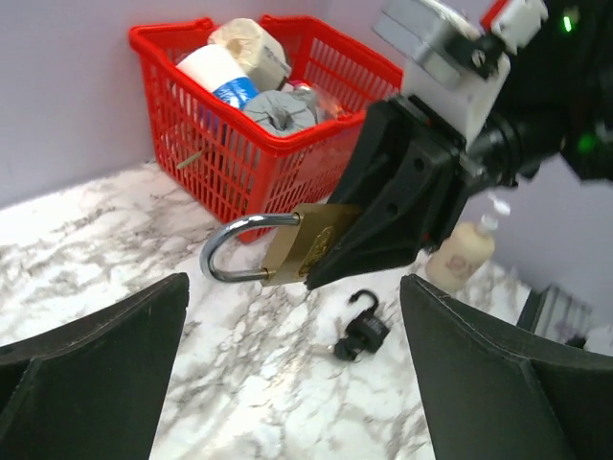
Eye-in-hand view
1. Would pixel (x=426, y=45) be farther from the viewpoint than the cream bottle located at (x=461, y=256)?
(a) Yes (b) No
(b)
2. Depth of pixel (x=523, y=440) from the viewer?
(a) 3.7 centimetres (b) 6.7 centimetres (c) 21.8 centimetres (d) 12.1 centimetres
(b)
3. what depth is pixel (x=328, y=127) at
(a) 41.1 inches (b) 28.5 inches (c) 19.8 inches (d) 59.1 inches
(c)
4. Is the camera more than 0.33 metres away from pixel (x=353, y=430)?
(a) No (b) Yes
(b)
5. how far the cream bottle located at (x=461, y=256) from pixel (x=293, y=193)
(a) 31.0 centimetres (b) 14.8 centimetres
(a)
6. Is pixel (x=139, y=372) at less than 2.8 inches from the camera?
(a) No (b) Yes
(a)
